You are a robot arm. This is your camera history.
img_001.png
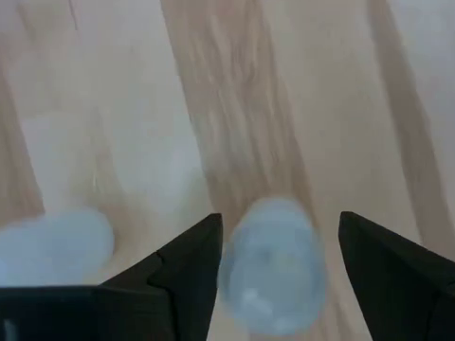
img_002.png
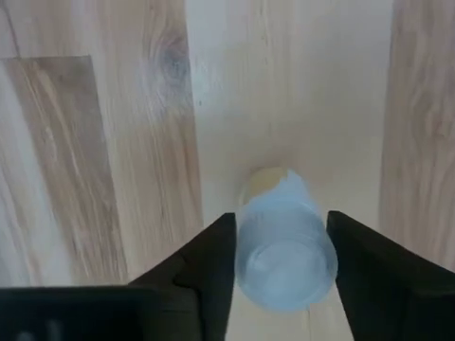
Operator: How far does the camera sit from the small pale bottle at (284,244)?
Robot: 9.0 cm from the camera.
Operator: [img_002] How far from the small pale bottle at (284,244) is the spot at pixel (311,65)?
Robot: My estimate is 8.4 cm.
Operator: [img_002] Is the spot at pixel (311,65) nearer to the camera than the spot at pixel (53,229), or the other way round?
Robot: That would be the spot at pixel (311,65).
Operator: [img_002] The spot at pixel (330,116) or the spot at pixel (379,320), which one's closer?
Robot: The spot at pixel (379,320), it seems.
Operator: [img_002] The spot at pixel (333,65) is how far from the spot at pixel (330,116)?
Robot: Estimated: 2.3 cm.
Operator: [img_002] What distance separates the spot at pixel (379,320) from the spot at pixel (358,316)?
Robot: Around 1.1 cm.
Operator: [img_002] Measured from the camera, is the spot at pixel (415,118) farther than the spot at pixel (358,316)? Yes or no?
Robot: yes
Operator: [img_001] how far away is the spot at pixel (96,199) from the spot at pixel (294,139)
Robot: Somewhere around 10.4 cm.
